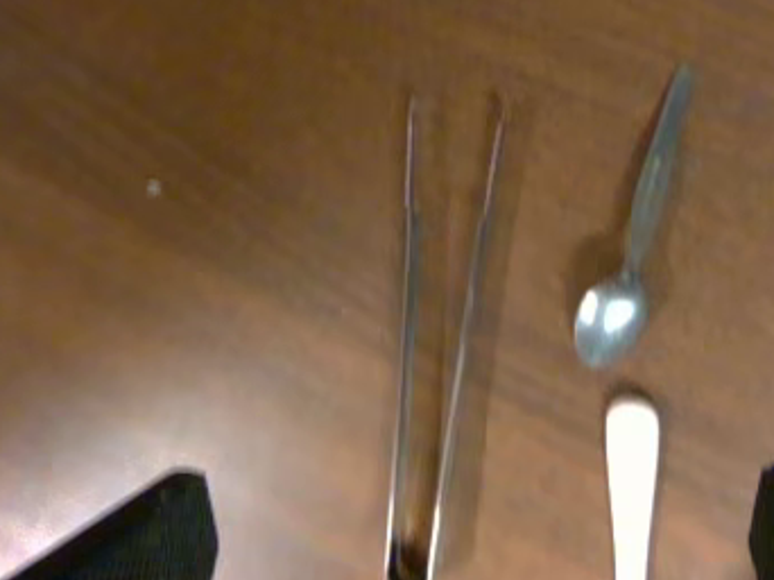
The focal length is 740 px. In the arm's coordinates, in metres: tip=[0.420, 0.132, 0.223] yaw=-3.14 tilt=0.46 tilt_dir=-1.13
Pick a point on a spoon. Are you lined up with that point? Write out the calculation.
Spoon: pixel (609, 325)
Going straight down, the gripper lands at: (595, 305)
Offset right in the image ≈ 0.006 m
Offset up in the image ≈ -0.008 m
Image right, in the arm's axes = (cos(yaw), sin(yaw)) = (cos(-3.14), sin(-3.14)) = (-1.000, -0.002)
Image up, in the arm's axes = (-sin(yaw), cos(yaw)) = (0.002, -1.000)
Move = offset right · image right + offset up · image up = 0.006 · (-1.000, -0.002) + (-0.008) · (0.002, -1.000) = (-0.006, 0.008) m
Target = tip + move = (0.420, 0.132) + (-0.006, 0.008) = (0.414, 0.140) m
Length of the move = √((-0.006)² + 0.008²) = 0.010 m
Lined up (within 0.02 m)? 0.010 < 0.02, so yes
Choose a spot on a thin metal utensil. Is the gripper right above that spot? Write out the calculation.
Thin metal utensil: pixel (408, 563)
Going straight down, the gripper lands at: (595, 305)
Offset right in the image ≈ -0.087 m
Offset up in the image ≈ -0.128 m
Image right, in the arm's axes = (cos(yaw), sin(yaw)) = (cos(-3.14), sin(-3.14)) = (-1.000, -0.002)
Image up, in the arm's axes = (-sin(yaw), cos(yaw)) = (0.002, -1.000)
Move = offset right · image right + offset up · image up = -0.087 · (-1.000, -0.002) + (-0.128) · (0.002, -1.000) = (0.087, 0.128) m
Target = tip + move = (0.420, 0.132) + (0.087, 0.128) = (0.507, 0.260) m
Length of the move = √(0.087² + 0.128²) = 0.155 m
Lined up (within 0.02 m)? 0.155 ≥ 0.02, so no
